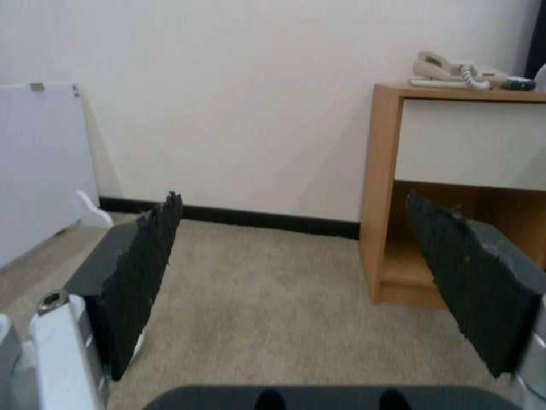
Camera distance of point (351, 376)?
=> about 598 mm
How much distance separates the camera from point (405, 45)?
=> about 858 mm
whats closer to the camera point (406, 19) or point (151, 46)
=> point (406, 19)
Guess how far point (235, 240) is from the lens.
=> about 1044 mm
